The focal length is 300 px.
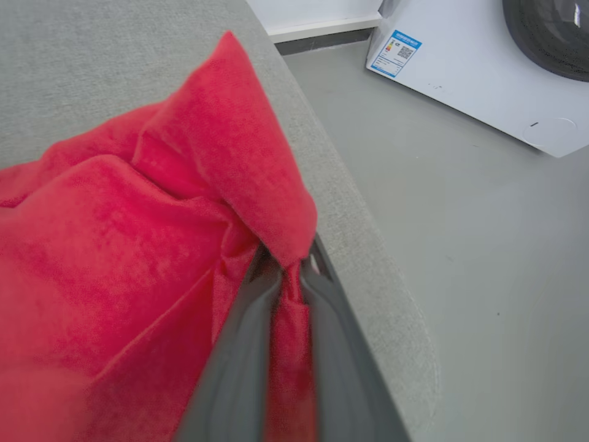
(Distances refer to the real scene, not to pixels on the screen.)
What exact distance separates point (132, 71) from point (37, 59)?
58 millimetres

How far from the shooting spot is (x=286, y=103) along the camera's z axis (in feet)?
0.78

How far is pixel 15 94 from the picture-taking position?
16.9 centimetres

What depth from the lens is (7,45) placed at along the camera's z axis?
180 millimetres

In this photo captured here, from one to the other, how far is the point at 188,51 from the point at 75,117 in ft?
0.31

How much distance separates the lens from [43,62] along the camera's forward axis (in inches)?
7.17

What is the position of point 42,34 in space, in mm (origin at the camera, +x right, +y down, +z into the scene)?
(-171, -126, 190)

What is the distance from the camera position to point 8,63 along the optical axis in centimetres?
17.5

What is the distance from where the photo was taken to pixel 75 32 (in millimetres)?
197

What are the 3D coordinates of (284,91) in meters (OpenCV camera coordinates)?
(-0.008, -0.105, 0.242)

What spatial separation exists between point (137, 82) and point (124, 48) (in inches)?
1.27

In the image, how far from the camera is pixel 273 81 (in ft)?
0.79

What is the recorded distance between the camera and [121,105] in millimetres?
187

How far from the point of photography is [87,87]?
0.18m

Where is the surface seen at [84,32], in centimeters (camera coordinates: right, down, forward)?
(-14.7, -13.2, 19.9)
